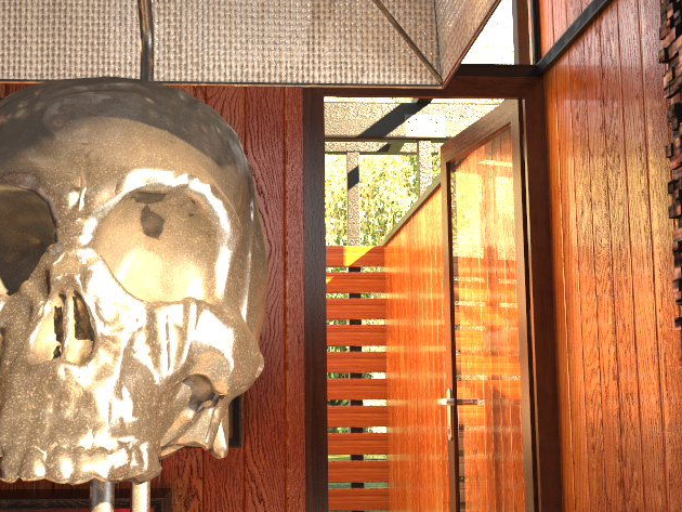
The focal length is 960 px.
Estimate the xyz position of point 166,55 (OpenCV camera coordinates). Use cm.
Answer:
(-9, -11, 51)

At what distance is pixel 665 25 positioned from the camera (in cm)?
202

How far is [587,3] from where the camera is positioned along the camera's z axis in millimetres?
2656

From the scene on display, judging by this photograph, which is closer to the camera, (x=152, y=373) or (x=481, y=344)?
(x=152, y=373)

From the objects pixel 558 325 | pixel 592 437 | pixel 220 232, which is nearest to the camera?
pixel 220 232

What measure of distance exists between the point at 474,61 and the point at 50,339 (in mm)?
2874

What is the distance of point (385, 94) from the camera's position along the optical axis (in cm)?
296

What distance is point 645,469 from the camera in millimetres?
2258

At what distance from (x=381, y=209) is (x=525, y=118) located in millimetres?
8607

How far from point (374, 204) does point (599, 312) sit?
860 centimetres

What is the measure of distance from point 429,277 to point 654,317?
2.57 meters

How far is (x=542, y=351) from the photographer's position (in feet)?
9.48

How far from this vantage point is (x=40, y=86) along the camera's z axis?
1.10 feet

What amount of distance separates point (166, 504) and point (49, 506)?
0.99ft

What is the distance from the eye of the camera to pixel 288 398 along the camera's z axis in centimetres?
279

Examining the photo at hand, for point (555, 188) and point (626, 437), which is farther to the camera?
point (555, 188)

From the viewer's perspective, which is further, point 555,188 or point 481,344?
point 481,344

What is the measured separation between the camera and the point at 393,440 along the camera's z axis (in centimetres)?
583

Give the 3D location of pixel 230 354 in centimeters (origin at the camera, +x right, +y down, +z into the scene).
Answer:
(-4, 3, 30)

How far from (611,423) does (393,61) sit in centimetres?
211

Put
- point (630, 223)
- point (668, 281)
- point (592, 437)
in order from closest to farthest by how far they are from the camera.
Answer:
point (668, 281) < point (630, 223) < point (592, 437)

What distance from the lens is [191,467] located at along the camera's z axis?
2.73 metres

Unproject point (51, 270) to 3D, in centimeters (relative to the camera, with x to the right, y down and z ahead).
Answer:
(-9, 0, 28)
